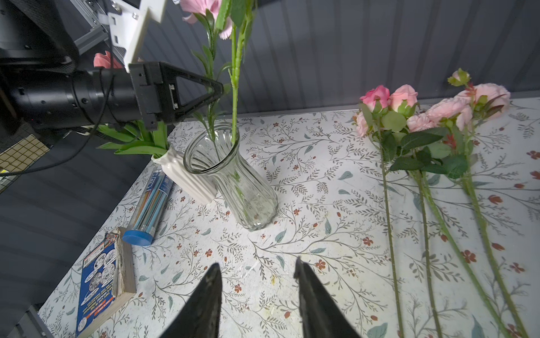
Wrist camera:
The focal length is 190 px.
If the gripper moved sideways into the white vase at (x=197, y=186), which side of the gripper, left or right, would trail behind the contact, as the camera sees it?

right

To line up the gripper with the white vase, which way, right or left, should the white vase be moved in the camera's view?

right

